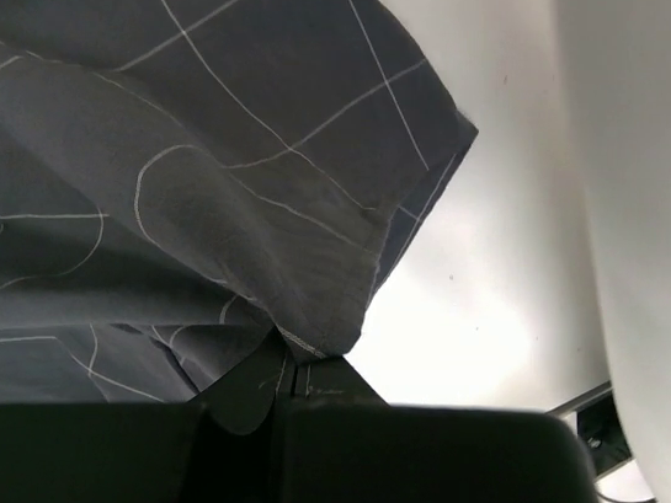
[request] What's the range from the camera to the spot at pixel (x=260, y=180)?
[reply] 12.0 inches
[request] Which of the spot at pixel (x=451, y=43) and the spot at pixel (x=312, y=352) is the camera farther from?
[reply] the spot at pixel (x=451, y=43)
[request] At what distance from the camera does the spot at pixel (x=298, y=118) appear?
[reply] 12.7 inches
[request] Pick the farther one: the spot at pixel (x=405, y=499) or the spot at pixel (x=544, y=31).
[reply] the spot at pixel (x=544, y=31)
[request] What's the distance to the spot at pixel (x=420, y=400) from the camera position?
[reply] 17.0 inches
